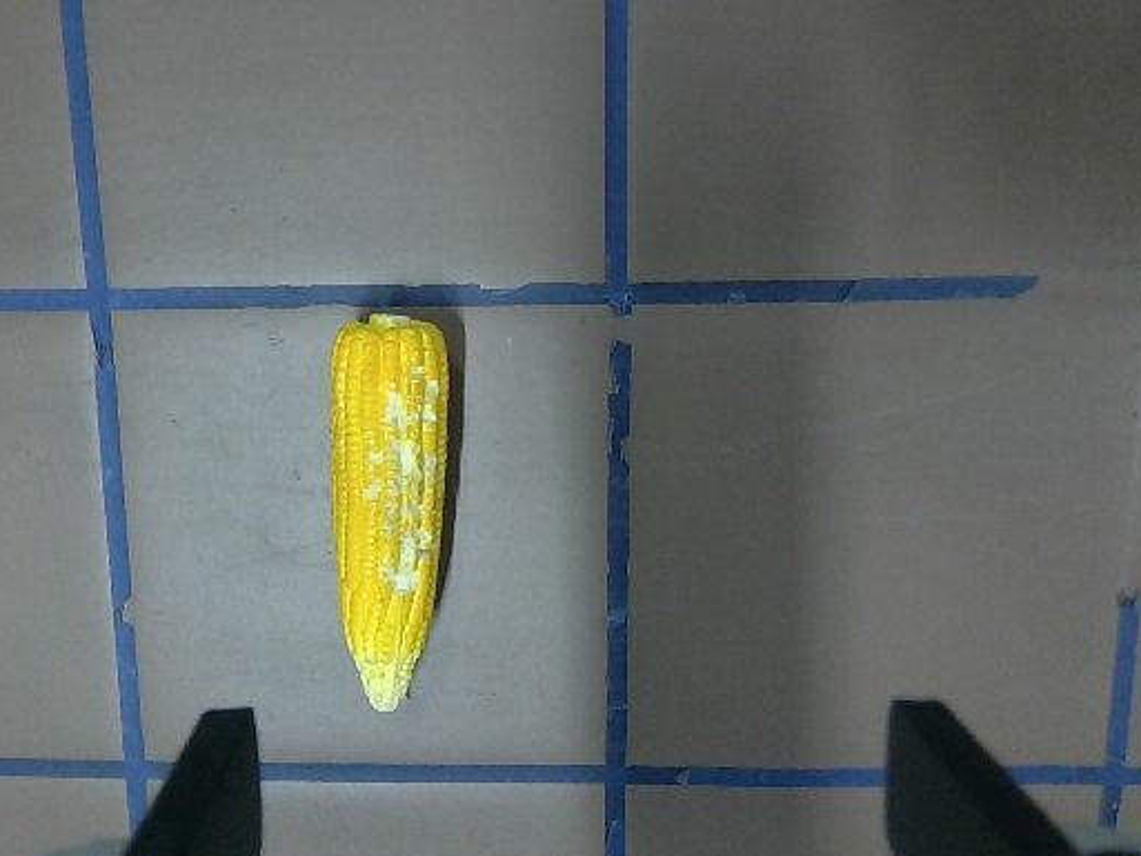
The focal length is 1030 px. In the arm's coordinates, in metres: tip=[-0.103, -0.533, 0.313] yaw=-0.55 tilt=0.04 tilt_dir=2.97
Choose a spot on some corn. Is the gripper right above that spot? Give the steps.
Corn: pixel (392, 361)
Going straight down, the gripper lands at: (540, 396)
Offset right in the picture ~ -0.062 m
Offset up in the picture ~ 0.023 m
Picture right, in the arm's axes = (cos(yaw), sin(yaw)) = (cos(-0.55), sin(-0.55)) = (0.853, -0.523)
Picture up, in the arm's axes = (-sin(yaw), cos(yaw)) = (0.523, 0.853)
Move = offset right * picture right + offset up * picture up = -0.062 * (0.853, -0.523) + 0.023 * (0.523, 0.853) = (-0.041, 0.052) m
Goal = tip + move = (-0.103, -0.533) + (-0.041, 0.052) = (-0.144, -0.481) m
Length of the move = sqrt((-0.041)**2 + 0.052**2) = 0.066 m
Lined up (within 0.02 m)? 0.066 >= 0.02, so no
